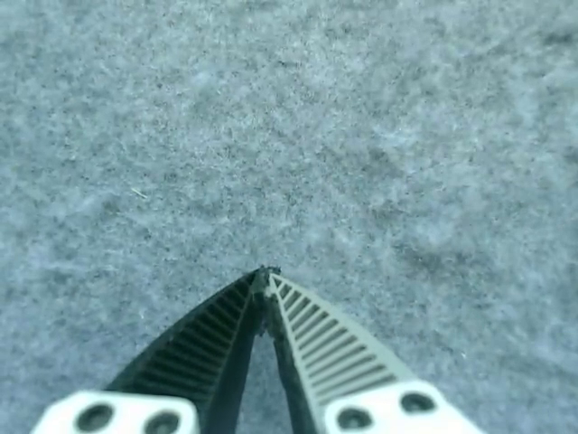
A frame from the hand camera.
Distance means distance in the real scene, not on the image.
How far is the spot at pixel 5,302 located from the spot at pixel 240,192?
Around 8.9 cm
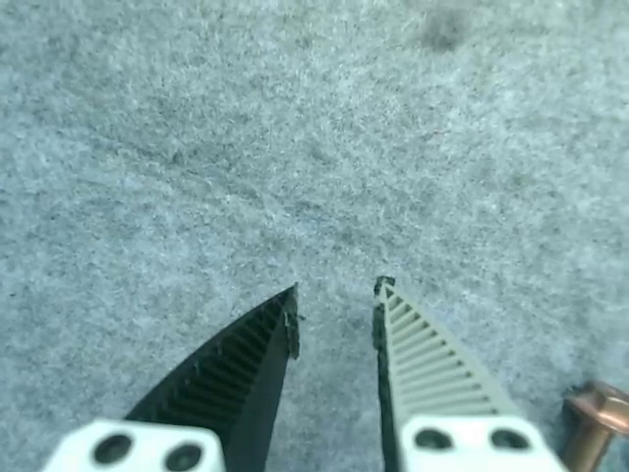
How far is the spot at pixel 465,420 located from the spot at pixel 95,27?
Around 15.4 cm
